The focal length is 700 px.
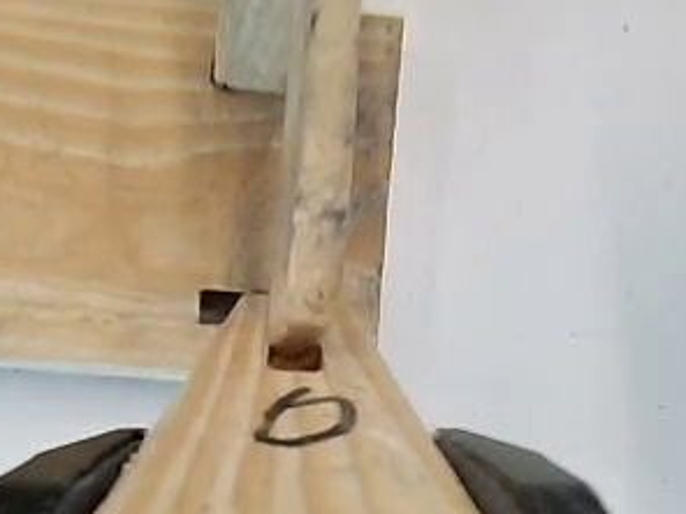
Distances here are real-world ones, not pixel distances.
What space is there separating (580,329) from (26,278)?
0.683 ft

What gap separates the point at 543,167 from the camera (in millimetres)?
297

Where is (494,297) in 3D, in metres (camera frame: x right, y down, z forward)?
(0.059, 0.017, 0.285)

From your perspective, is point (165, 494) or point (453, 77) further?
point (453, 77)

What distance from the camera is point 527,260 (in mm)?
290

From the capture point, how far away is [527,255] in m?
0.290

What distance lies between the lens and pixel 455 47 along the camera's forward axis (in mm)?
299

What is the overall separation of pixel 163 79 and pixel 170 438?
189 mm

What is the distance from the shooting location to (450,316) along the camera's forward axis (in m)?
0.281

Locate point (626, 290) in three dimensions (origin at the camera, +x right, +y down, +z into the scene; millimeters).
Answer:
(111, 15, 293)

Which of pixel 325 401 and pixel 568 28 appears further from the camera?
pixel 568 28

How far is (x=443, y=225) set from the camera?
28.6 cm

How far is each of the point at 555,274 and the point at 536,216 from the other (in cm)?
2.4

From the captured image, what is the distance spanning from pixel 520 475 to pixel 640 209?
249mm

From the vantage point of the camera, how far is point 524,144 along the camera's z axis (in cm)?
29.7

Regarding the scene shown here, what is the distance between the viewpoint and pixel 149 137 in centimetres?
23.9

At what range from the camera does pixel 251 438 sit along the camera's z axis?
0.079m

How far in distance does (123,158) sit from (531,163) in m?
0.158

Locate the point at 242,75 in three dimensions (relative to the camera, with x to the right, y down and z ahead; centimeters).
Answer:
(-3.3, -5.8, 24.0)

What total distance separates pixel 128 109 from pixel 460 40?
0.135 metres

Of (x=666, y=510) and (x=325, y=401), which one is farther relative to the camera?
(x=666, y=510)
